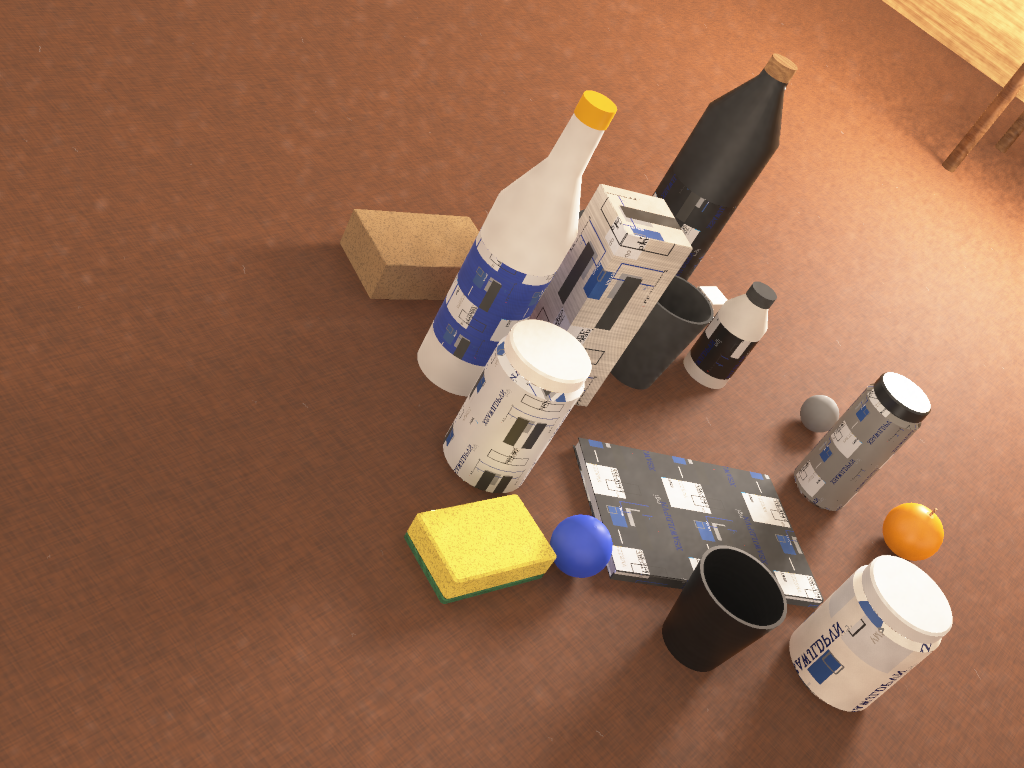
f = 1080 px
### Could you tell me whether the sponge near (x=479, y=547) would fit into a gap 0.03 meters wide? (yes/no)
No

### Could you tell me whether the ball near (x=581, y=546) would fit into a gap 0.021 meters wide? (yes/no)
No

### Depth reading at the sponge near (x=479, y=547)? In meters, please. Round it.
~0.84 meters

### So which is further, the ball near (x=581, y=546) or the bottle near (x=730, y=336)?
The bottle

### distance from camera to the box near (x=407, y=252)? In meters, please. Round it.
~1.06 meters

